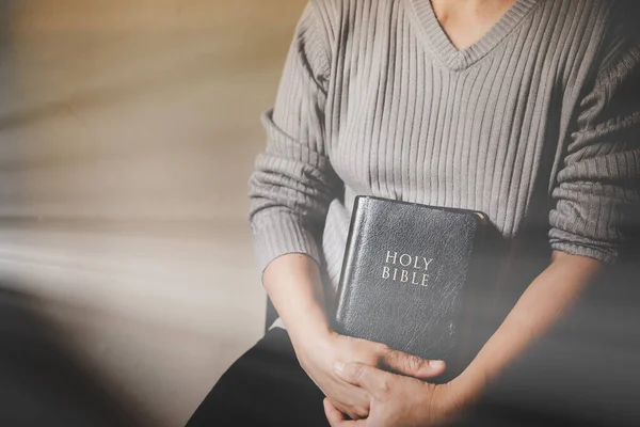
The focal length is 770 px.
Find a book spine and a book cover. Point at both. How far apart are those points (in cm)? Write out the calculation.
Book spine: at (350, 257), depth: about 91.2 cm
Book cover: at (413, 278), depth: about 88.3 cm
Offset across the image: about 7.4 cm
Depth offset = 91.2 - 88.3 = 2.9 cm
Total distance = sqrt(offset across the image^2 + depth offset^2) = sqrt(7.4^2 + 2.9^2) = 7.9 cm
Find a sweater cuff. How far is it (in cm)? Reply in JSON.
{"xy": [586, 251], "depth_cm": 89.9}
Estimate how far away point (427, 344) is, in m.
0.873
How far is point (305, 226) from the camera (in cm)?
103.8
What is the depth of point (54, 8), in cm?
113.7
